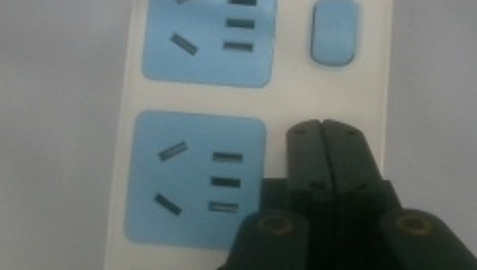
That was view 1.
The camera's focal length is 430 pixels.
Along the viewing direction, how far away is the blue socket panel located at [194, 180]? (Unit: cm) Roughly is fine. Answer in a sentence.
It's about 11 centimeters away.

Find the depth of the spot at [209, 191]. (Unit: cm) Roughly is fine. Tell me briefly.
11 centimeters or so.

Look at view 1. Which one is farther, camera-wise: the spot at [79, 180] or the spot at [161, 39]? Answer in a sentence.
The spot at [79, 180] is further.

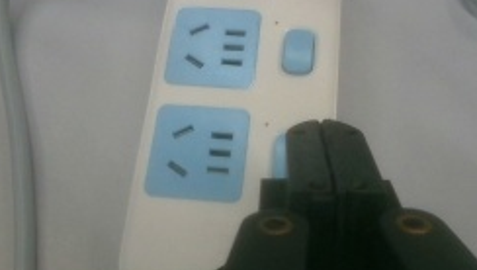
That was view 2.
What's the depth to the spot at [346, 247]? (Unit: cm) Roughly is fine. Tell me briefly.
About 8 centimeters from the camera.

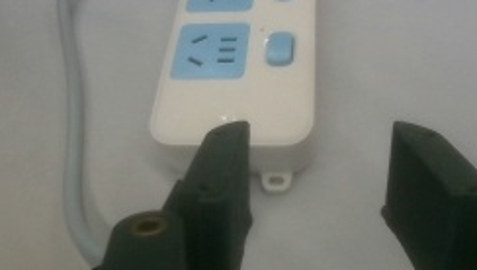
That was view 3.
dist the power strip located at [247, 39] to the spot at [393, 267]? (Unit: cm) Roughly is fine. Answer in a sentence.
My estimate is 12 centimeters.

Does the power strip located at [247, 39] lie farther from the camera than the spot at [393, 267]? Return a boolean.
true

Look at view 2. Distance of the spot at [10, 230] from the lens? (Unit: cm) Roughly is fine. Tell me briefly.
About 18 centimeters from the camera.

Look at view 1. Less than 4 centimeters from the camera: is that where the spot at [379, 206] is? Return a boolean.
false

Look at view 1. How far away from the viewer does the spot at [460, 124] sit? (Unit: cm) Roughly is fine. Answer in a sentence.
That's 13 centimeters.

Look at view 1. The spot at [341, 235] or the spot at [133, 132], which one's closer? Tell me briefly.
Should be the spot at [341, 235].

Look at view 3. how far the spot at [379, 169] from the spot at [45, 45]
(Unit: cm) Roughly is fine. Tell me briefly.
Straight line: 20 centimeters.

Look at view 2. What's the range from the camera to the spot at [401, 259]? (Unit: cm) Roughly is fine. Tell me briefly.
Estimated at 6 centimeters.

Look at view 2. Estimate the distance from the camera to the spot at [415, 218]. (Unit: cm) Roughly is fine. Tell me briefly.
Estimated at 7 centimeters.

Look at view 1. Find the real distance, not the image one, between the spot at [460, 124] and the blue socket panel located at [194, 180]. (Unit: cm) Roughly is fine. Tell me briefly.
Close to 9 centimeters.

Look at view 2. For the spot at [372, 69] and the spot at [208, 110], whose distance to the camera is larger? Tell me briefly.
The spot at [372, 69], I'd say.

